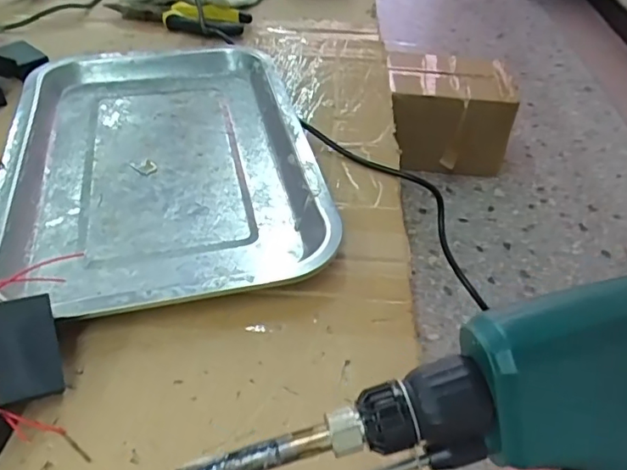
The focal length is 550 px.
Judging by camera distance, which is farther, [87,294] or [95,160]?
[95,160]

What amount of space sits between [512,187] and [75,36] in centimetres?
149.7

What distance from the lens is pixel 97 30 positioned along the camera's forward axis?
1.956 ft

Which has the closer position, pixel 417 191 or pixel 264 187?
pixel 264 187

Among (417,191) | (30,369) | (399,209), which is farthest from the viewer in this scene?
(417,191)

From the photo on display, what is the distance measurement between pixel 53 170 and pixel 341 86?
26.3cm

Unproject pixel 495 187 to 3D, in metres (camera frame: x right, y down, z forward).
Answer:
(0.583, -0.153, 1.760)

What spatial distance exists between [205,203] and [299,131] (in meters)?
0.09

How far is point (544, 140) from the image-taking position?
6.636 feet

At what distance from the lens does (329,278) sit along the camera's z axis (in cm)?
33.6

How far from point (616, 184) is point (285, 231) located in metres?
1.84

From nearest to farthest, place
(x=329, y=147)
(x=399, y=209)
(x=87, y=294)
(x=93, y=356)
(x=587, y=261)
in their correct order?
(x=93, y=356)
(x=87, y=294)
(x=399, y=209)
(x=329, y=147)
(x=587, y=261)

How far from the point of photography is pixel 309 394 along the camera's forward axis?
0.28 meters

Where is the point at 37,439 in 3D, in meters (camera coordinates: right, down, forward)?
(-0.127, 0.094, 0.257)

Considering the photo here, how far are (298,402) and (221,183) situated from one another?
0.585 feet

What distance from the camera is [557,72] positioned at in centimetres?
263.5

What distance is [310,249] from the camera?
333 millimetres

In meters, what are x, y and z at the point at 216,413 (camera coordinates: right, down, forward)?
(-0.047, 0.087, 0.271)

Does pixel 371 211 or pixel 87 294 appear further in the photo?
pixel 371 211

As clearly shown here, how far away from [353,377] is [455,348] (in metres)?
1.05

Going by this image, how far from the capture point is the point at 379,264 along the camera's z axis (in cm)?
34.6

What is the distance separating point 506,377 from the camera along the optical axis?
5.95 inches

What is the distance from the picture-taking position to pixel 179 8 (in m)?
0.60
